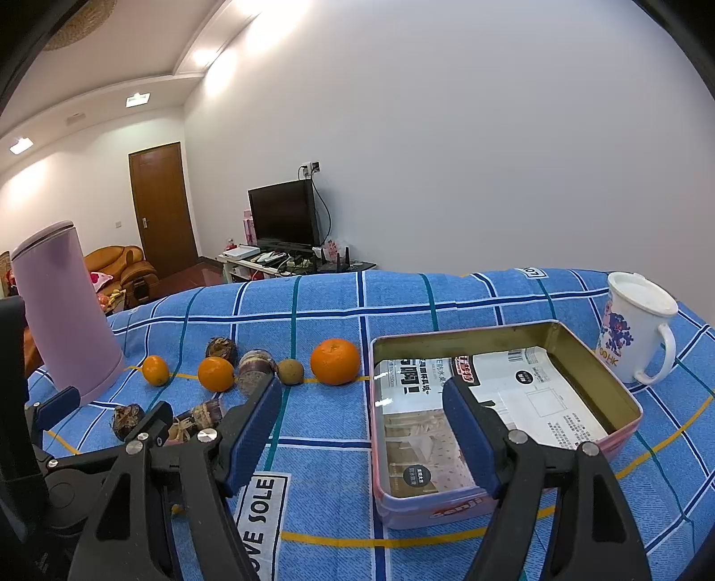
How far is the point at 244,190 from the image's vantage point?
91.28 inches

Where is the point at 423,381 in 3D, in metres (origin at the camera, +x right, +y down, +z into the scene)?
(0.058, 0.068, 0.243)

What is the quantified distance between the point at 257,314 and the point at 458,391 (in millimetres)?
271

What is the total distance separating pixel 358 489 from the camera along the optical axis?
6.15 inches

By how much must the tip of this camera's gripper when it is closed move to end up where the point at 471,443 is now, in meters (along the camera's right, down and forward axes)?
(0.037, 0.010, -0.048)

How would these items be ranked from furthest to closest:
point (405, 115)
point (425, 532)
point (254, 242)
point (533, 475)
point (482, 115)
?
point (254, 242), point (405, 115), point (482, 115), point (425, 532), point (533, 475)

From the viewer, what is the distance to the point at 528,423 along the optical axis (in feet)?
0.595

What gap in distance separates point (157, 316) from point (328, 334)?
0.265m

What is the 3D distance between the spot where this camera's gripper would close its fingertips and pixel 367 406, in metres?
0.113

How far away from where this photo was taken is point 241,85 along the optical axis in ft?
5.878

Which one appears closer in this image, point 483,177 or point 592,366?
point 592,366

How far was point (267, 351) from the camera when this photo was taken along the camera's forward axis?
29.5 cm

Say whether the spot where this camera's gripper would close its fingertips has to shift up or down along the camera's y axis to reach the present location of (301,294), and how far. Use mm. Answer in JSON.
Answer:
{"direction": "up", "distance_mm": 53}

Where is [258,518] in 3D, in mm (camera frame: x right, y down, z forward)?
(-67, 139, 132)

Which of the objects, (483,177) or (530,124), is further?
(483,177)

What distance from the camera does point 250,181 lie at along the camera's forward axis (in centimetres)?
220.0

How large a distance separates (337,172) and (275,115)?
0.854m

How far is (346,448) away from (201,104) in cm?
410.2

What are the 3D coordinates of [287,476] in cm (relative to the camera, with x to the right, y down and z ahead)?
(-5.2, 12.1, 16.5)

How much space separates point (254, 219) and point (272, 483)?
2231mm

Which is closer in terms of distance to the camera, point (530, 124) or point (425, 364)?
point (425, 364)

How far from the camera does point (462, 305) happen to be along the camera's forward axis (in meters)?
0.293

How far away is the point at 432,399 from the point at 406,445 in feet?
0.178

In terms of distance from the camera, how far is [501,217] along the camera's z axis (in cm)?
106.1

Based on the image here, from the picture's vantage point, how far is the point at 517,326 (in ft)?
0.796

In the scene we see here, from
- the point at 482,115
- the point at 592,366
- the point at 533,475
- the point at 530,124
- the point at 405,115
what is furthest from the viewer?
the point at 405,115

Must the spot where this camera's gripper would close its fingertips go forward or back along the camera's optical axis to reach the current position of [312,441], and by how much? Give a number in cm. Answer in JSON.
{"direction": "forward", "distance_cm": 6.6}
